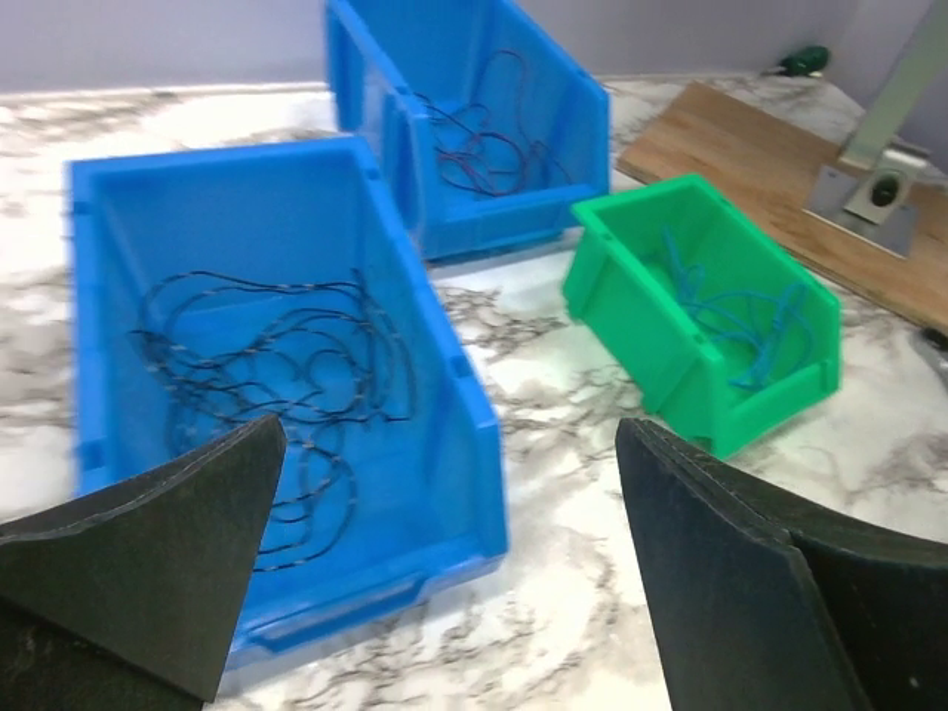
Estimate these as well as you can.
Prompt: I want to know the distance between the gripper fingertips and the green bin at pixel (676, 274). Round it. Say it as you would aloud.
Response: Thirty-seven centimetres

